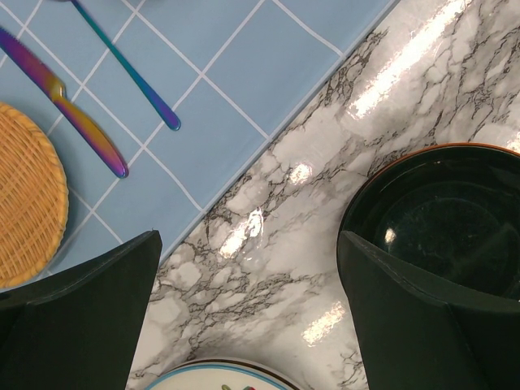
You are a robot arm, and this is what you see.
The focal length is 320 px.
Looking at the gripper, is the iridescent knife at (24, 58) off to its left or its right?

Left.

